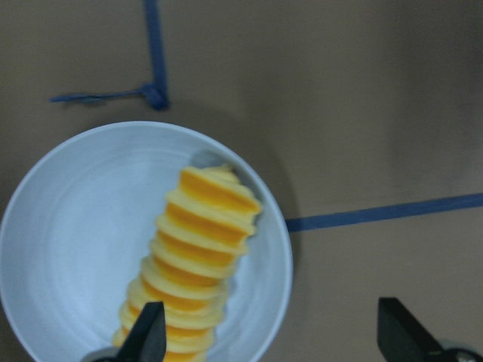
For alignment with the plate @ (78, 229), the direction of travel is left.
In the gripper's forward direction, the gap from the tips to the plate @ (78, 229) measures 100 mm.
